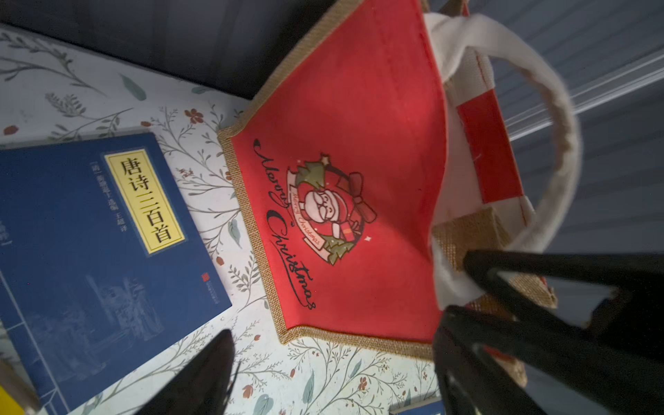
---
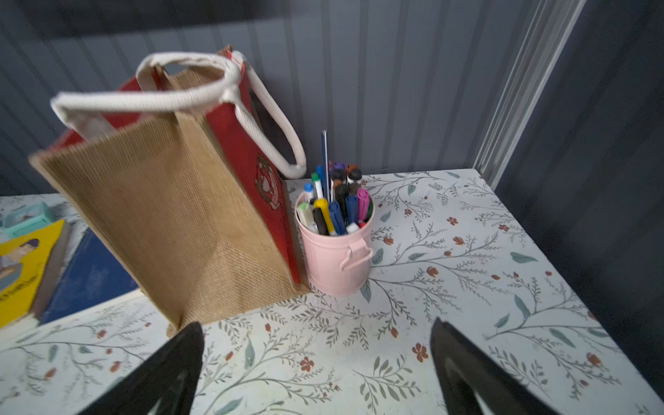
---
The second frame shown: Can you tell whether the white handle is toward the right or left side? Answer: left
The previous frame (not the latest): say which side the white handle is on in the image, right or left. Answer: right
